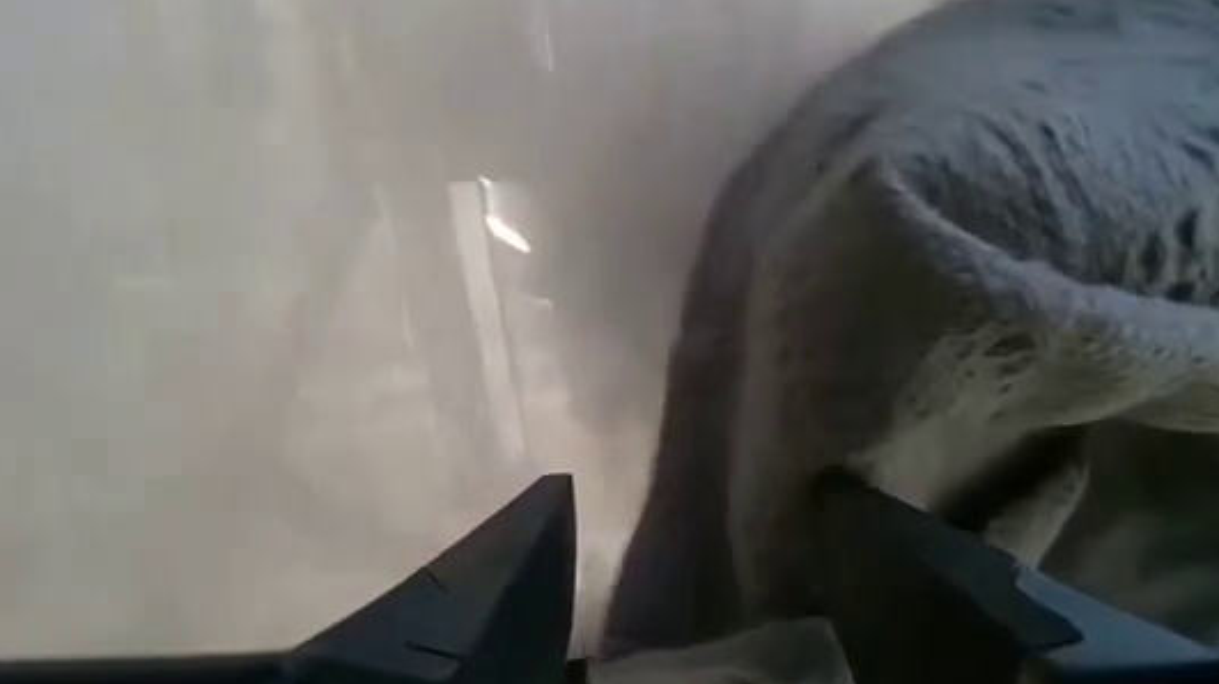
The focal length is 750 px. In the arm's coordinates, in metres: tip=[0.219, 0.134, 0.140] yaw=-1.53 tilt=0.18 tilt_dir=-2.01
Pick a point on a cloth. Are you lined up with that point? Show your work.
Cloth: at (990, 306)
Going straight down, the gripper lands at: (596, 237)
Gap right in the picture ≈ 0.034 m
Gap up in the picture ≈ 0.031 m (as if seen from straight overhead; perspective puts the point's pixel below the landing spot)
Picture right, in the arm's axes = (cos(yaw), sin(yaw)) = (cos(-1.53), sin(-1.53)) = (0.041, -0.999)
Picture up, in the arm's axes = (-sin(yaw), cos(yaw)) = (0.999, 0.041)
Move = gap right × picture right + gap up × picture up = 0.034 × (0.041, -0.999) + 0.031 × (0.999, 0.041) = (0.032, -0.033) m
New position = tip + move = (0.219, 0.134) + (0.032, -0.033) = (0.251, 0.101) m
Distance to move = √(0.032² + (-0.033)²) = 0.046 m
Lined up (within 0.02 m)? 0.046 ≥ 0.02, so no
